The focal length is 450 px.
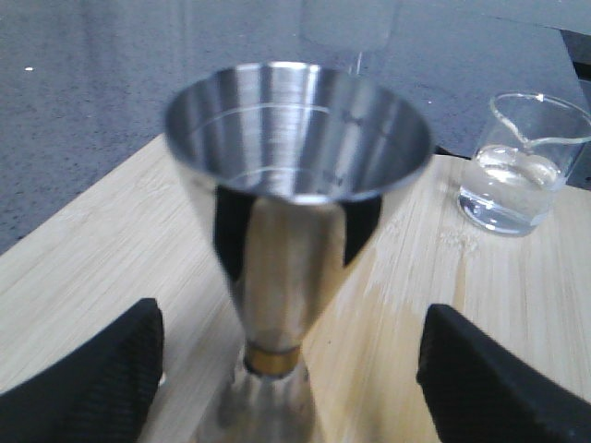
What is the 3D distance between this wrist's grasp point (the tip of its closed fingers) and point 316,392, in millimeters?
59

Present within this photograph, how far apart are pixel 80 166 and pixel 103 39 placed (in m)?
0.221

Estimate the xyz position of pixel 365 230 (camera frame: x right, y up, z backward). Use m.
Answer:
(0.010, -0.004, -0.069)

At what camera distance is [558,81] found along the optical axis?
1.604 feet

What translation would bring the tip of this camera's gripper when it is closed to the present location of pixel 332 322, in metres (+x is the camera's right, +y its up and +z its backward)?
(0.016, -0.016, -0.072)

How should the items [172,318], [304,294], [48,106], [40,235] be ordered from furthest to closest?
1. [48,106]
2. [40,235]
3. [172,318]
4. [304,294]

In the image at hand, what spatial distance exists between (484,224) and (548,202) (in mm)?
32

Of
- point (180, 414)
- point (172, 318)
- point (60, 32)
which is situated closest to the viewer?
point (180, 414)

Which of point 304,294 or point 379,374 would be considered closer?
point 304,294

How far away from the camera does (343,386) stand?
166 millimetres

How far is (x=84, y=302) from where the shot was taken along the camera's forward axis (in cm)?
18.4

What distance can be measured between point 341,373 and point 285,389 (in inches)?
2.34

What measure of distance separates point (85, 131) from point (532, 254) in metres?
0.288

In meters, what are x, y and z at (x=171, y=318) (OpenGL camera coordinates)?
(-0.050, -0.046, -0.182)

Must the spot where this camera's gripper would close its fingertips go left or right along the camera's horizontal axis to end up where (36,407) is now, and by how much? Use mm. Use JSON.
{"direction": "left", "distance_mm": 35}

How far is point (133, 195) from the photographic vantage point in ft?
0.787

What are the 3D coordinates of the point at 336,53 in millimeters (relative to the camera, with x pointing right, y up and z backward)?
(43, 160, -488)

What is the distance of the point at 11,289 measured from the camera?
0.185 meters

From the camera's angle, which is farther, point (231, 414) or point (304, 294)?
point (231, 414)

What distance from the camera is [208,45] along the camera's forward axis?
1.526ft

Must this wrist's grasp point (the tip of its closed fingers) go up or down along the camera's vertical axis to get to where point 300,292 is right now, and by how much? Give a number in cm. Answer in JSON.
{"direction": "up", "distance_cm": 1.8}

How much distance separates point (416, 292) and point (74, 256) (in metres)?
0.153

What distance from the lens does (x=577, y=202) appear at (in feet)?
0.904

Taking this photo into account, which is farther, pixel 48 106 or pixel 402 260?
pixel 48 106

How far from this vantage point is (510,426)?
0.076 m

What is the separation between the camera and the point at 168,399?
0.513 feet
